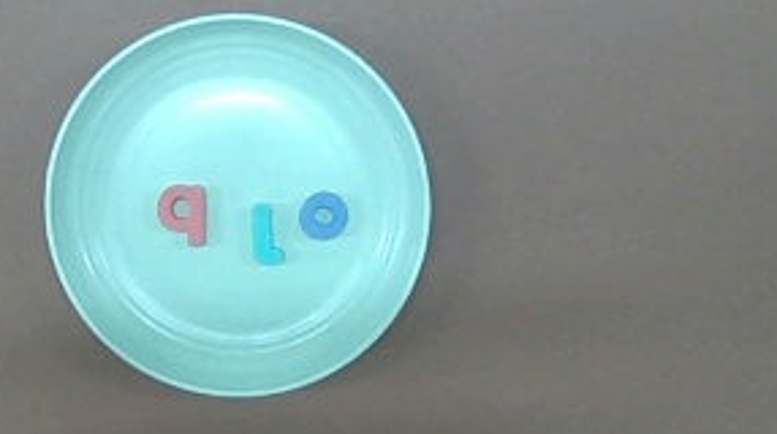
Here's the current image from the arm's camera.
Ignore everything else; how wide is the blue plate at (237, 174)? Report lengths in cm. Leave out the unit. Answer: 19.4
